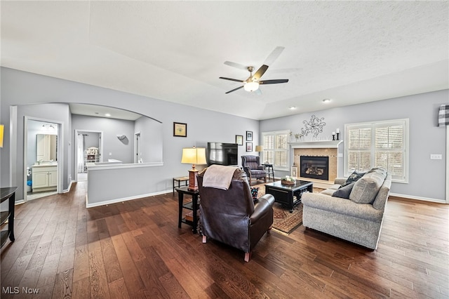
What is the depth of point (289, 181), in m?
3.936
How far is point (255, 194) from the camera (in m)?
2.514
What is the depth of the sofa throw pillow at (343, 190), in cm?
246.3
